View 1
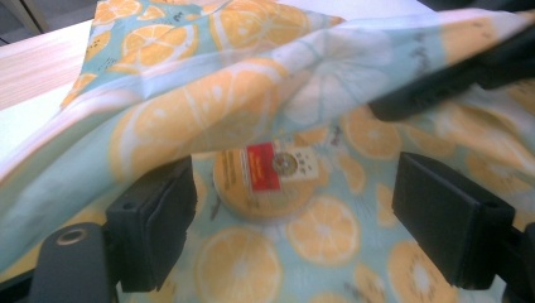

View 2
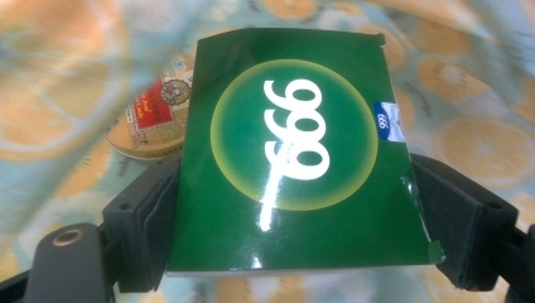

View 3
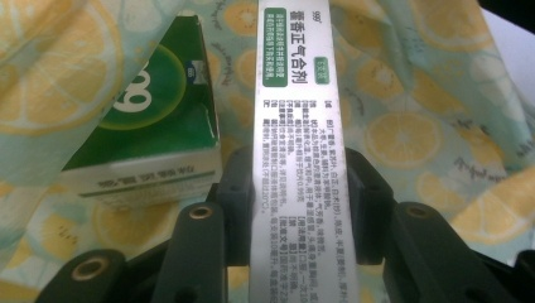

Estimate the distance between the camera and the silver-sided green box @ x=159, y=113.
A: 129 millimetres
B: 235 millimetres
A
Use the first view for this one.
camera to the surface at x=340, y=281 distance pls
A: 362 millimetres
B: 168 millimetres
B
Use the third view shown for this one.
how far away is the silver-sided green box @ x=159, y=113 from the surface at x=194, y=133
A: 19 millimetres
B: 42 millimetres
A
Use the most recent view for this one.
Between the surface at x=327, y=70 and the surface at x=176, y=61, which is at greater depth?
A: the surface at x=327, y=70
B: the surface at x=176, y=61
B
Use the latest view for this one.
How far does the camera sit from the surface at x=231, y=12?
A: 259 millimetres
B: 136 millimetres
A
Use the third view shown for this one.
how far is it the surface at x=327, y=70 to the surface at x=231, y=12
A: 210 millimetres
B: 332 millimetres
A
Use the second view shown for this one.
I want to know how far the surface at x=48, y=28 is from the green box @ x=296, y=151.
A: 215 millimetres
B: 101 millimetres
A
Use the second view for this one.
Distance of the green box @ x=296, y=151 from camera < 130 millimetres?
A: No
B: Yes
B
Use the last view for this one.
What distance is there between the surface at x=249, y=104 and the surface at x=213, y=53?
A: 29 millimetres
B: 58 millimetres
B
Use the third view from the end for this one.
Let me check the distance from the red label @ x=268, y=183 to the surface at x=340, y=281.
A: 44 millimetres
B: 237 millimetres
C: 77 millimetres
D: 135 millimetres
C
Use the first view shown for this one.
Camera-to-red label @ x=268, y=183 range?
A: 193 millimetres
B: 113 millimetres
A
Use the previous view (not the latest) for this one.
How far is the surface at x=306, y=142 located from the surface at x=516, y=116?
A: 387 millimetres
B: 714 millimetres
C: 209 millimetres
C
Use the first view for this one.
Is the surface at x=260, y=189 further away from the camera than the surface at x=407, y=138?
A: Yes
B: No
B
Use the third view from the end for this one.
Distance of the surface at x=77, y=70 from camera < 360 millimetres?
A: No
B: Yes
B
